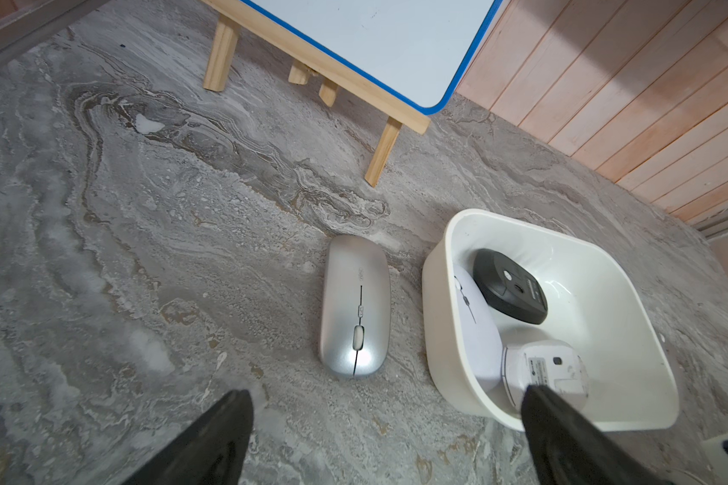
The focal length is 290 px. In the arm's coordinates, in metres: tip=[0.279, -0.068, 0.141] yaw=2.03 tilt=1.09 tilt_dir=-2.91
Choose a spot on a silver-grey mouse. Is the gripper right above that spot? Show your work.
Silver-grey mouse: at (356, 314)
Spot straight below the gripper: (312, 415)
Error right in the image ≈ 0.021 m
Error up in the image ≈ 0.060 m
Image right, in the arm's axes = (cos(yaw), sin(yaw)) = (cos(2.03), sin(2.03)) = (-0.443, 0.896)
Image up, in the arm's axes = (-sin(yaw), cos(yaw)) = (-0.896, -0.443)
Move = error right × image right + error up × image up = 0.021 × (-0.443, 0.896) + 0.060 × (-0.896, -0.443) = (-0.063, -0.008) m
Target = tip + move = (0.279, -0.068) + (-0.063, -0.008) = (0.216, -0.076) m
Length of the move = √((-0.063)² + (-0.008)²) = 0.064 m
Lined up (within 0.02 m)? 0.064 ≥ 0.02, so no
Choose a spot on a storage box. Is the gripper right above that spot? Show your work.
Storage box: at (598, 318)
Spot straight below the gripper: (312, 415)
Error right in the image ≈ 0.304 m
Error up in the image ≈ 0.089 m
Image right, in the arm's axes = (cos(yaw), sin(yaw)) = (cos(2.03), sin(2.03)) = (-0.443, 0.896)
Image up, in the arm's axes = (-sin(yaw), cos(yaw)) = (-0.896, -0.443)
Move = error right × image right + error up × image up = 0.304 × (-0.443, 0.896) + 0.089 × (-0.896, -0.443) = (-0.214, 0.233) m
Target = tip + move = (0.279, -0.068) + (-0.214, 0.233) = (0.065, 0.165) m
Length of the move = √((-0.214)² + 0.233²) = 0.316 m
Lined up (within 0.02 m)? 0.316 ≥ 0.02, so no
